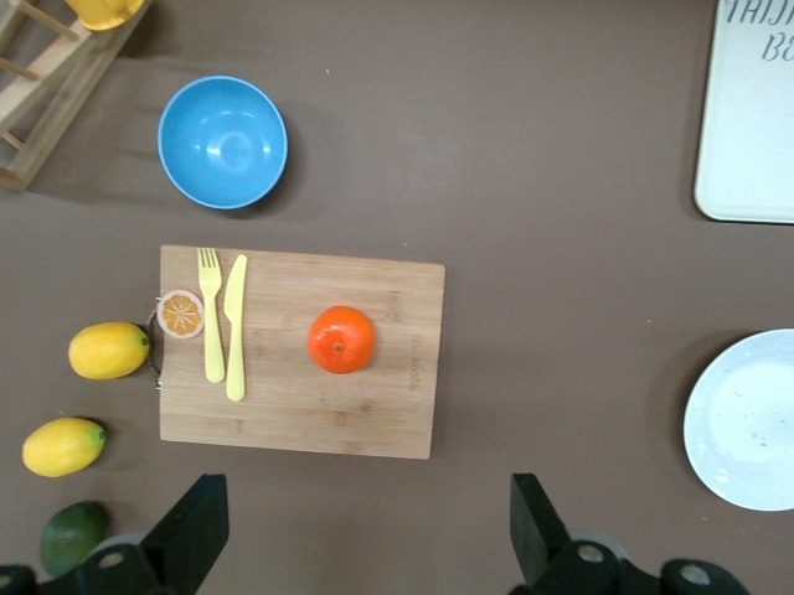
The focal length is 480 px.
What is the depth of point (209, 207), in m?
0.56
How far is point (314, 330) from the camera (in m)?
0.52
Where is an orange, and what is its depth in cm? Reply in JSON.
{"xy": [340, 339], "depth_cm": 50.9}
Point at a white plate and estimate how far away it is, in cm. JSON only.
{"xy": [752, 423], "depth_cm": 59.1}
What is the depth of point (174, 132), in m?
0.51
